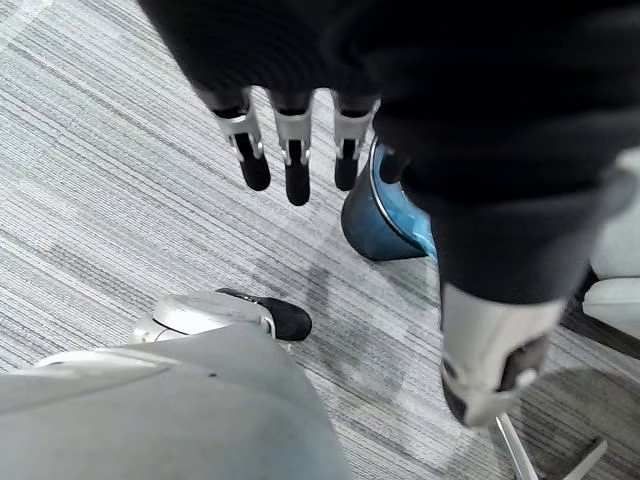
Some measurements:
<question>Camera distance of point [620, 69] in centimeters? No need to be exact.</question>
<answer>The camera is 3 cm from point [620, 69].</answer>
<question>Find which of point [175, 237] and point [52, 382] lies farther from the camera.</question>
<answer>Point [175, 237] sits farther back.</answer>
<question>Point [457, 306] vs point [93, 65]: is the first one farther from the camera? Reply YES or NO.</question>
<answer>NO</answer>
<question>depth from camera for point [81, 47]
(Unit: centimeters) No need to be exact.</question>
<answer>54 cm, roughly.</answer>
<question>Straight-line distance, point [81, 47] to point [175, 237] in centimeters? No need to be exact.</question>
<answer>My estimate is 39 cm.</answer>
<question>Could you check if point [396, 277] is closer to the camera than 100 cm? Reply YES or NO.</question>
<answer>YES</answer>
